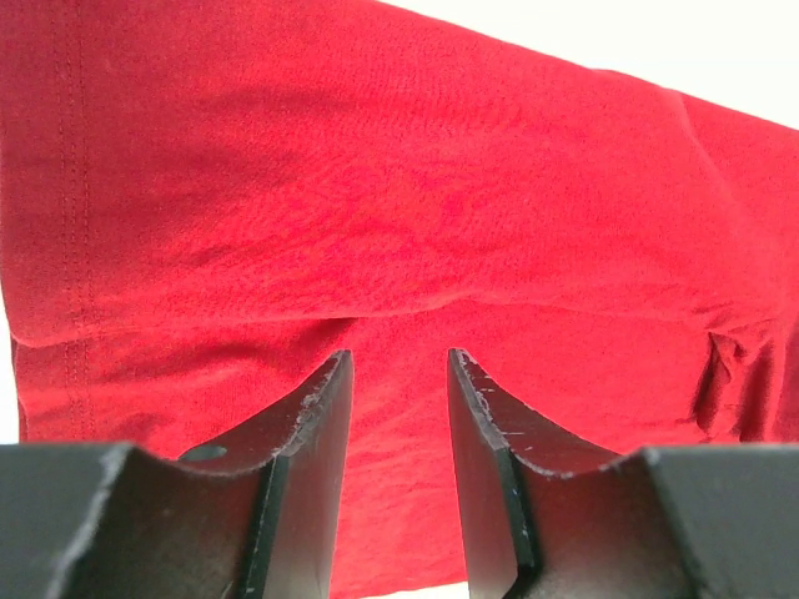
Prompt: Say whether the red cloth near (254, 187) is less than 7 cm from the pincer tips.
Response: no

